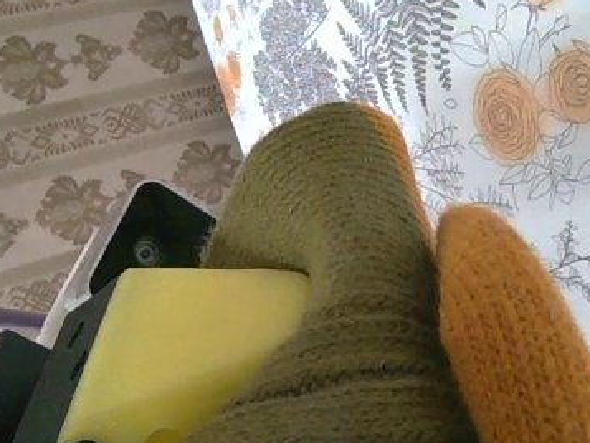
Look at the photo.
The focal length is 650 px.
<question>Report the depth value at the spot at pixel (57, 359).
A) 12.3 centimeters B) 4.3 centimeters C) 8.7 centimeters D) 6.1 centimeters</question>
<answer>A</answer>
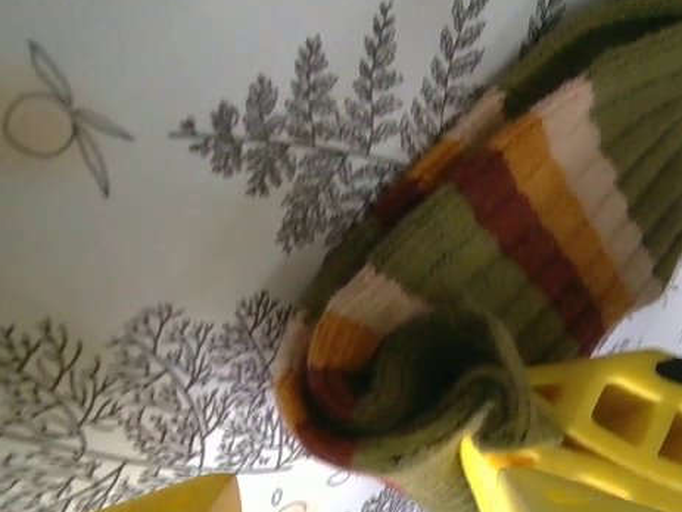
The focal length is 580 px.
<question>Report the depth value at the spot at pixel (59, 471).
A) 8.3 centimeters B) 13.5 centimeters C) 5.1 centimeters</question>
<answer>A</answer>
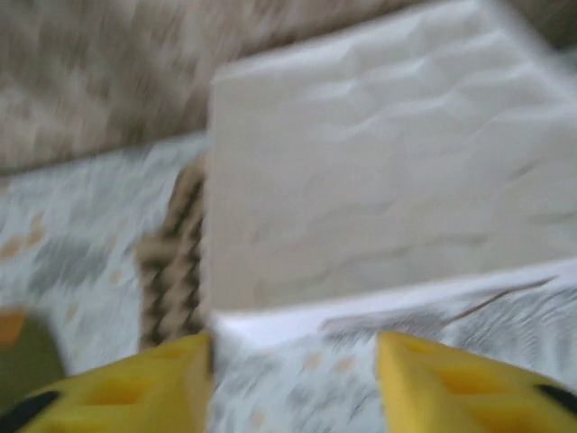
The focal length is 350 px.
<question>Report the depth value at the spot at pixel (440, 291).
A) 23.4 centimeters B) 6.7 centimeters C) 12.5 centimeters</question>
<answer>A</answer>
